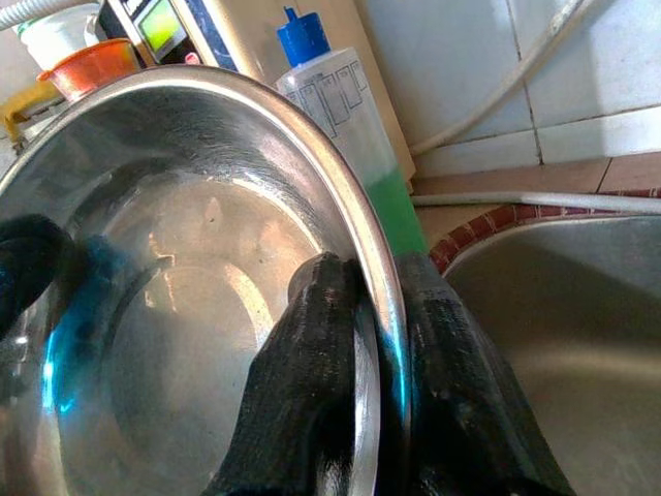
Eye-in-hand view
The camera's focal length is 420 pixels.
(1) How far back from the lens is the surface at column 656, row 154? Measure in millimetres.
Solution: 325 millimetres
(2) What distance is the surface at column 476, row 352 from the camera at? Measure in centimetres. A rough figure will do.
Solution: 6 centimetres
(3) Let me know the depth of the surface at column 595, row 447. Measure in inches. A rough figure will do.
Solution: 12 inches
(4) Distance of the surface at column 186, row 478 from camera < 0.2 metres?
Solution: Yes
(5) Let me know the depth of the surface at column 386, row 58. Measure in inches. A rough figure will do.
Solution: 17 inches
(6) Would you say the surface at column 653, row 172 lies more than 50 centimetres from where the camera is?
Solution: No
